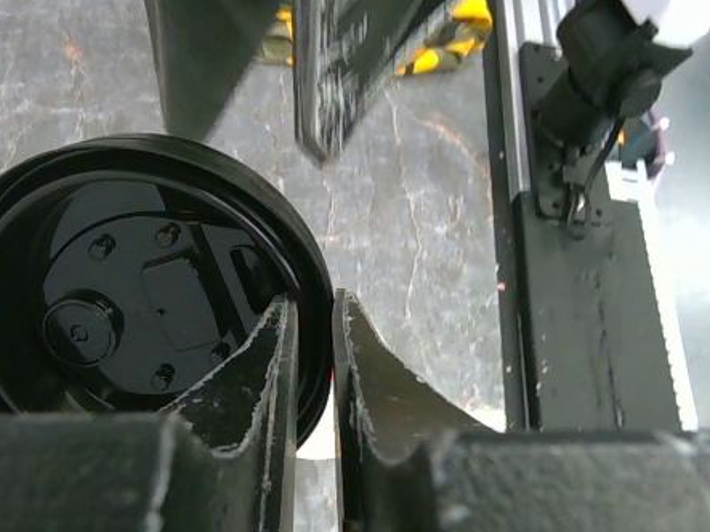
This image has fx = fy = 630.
What is the distance between the camera and pixel (x=657, y=93)? (Unit: cm)
Answer:
48.1
Measure the straight-line distance from pixel (x=702, y=463) to pixel (x=165, y=106). (Unit: cm)
Answer:
17.6
From where this photo was taken, how far away is pixel (x=165, y=106)? (Unit: cm)
Answer:
18.3
Looking at this photo, what's the depth of pixel (x=358, y=210)? (Unit: cm)
Answer:
50.5
Tell me which of pixel (x=702, y=463) and pixel (x=143, y=52) is more distant from the lens.
Answer:
pixel (x=143, y=52)
